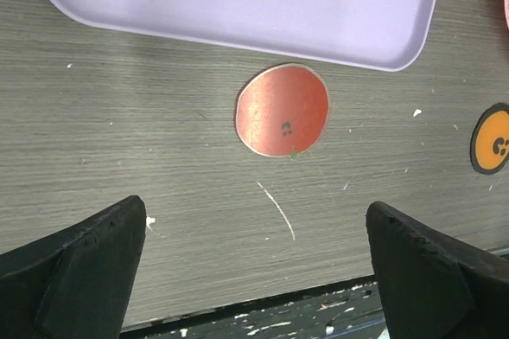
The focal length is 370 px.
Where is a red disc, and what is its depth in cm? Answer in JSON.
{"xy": [283, 97], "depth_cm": 31.1}
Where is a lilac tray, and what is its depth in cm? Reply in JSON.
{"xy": [325, 6], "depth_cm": 29.8}
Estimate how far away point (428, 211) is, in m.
0.437
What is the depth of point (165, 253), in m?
0.314
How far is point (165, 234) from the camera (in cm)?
30.8
